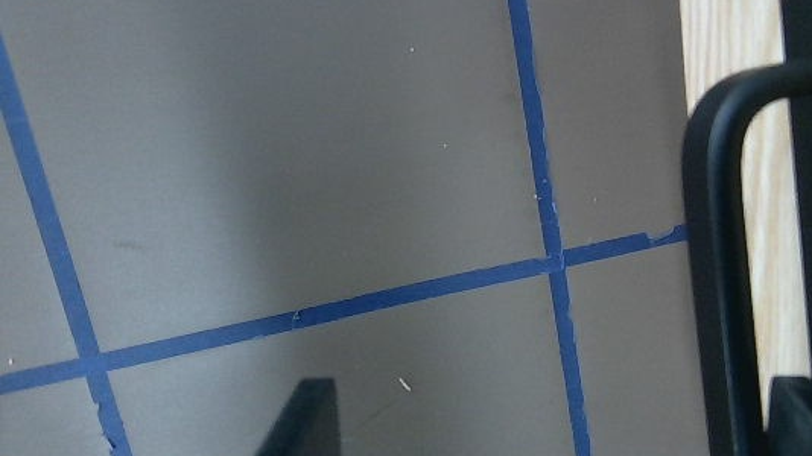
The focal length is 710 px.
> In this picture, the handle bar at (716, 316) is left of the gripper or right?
Right.
